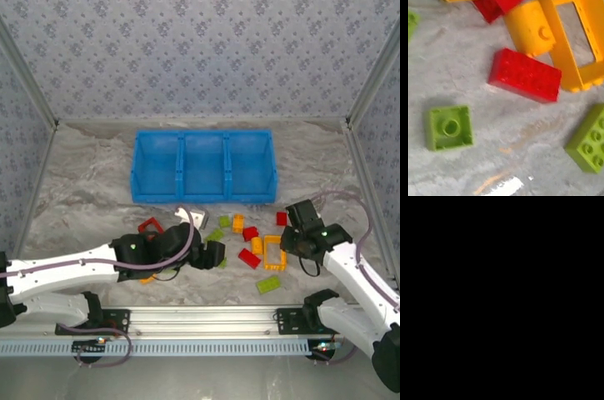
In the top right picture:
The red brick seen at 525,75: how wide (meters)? 0.034m.
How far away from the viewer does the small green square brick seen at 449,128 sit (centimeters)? 25.1cm.
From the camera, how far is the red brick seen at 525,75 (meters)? 0.284m.
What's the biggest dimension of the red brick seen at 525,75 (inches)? 2.6in.
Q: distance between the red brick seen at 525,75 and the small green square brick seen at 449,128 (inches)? 3.2in.
